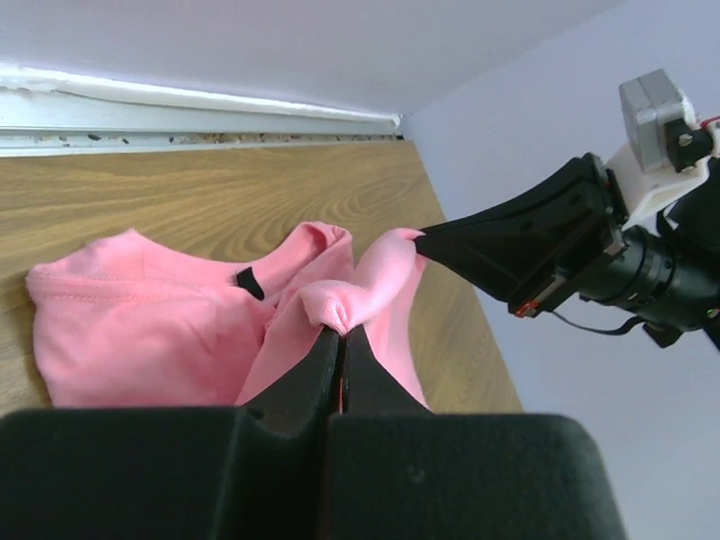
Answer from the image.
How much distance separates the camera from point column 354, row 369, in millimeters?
100 millimeters.
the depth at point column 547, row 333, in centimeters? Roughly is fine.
68 centimeters.
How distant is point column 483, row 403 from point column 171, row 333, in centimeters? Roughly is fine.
44 centimeters.
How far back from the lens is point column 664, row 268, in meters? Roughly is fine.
0.29 meters.
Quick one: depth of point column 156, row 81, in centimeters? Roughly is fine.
26 centimeters.
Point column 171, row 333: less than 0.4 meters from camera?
Yes.
